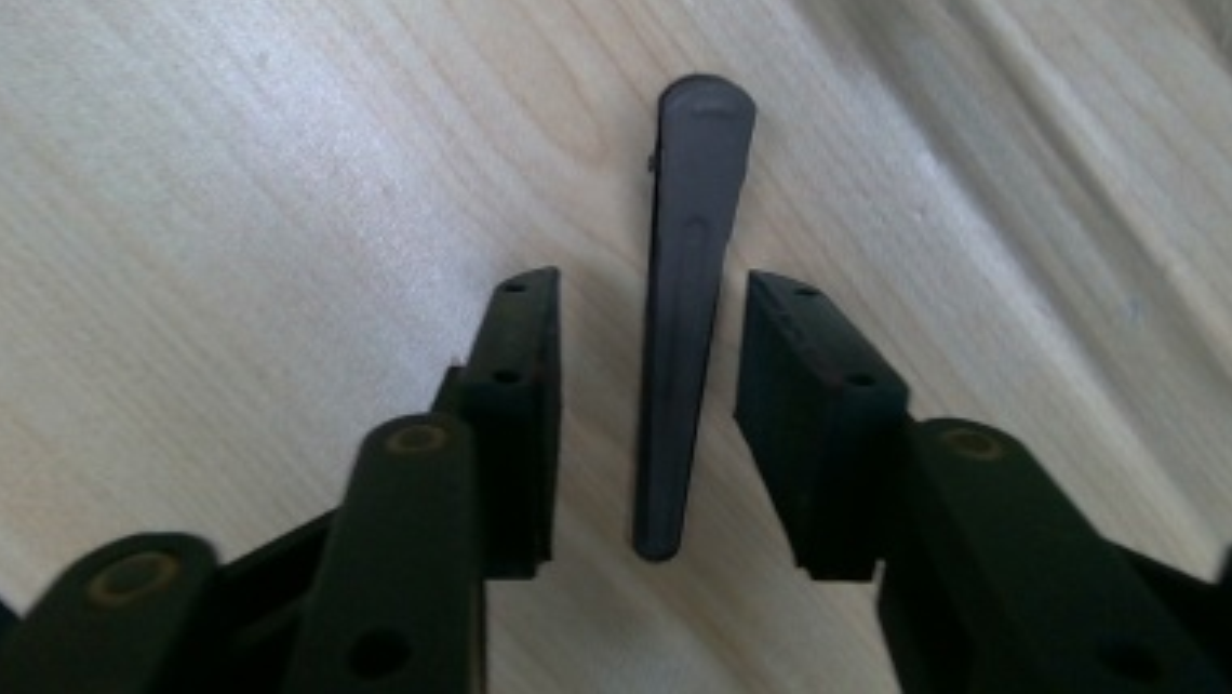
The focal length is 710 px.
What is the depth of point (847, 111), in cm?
10.6
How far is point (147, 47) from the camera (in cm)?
10.7
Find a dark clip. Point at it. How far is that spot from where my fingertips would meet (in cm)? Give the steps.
Where the fingertips would meet: pixel (651, 345), depth ~ 11.2 cm
Dark clip: pixel (698, 163), depth ~ 9.9 cm
Ahead = object depth - fingertip depth = 9.9 - 11.2 = -1.3 cm
Right of the fingertips ~ 0.6 cm
Down from the fingertips ~ -2.6 cm
Straight-line distance = sqrt(ahead**2 + right**2 + down**2) = sqrt((-1.3)**2 + 0.6**2 + (-2.6)**2) = 3.0 cm
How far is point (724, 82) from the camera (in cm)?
9.7
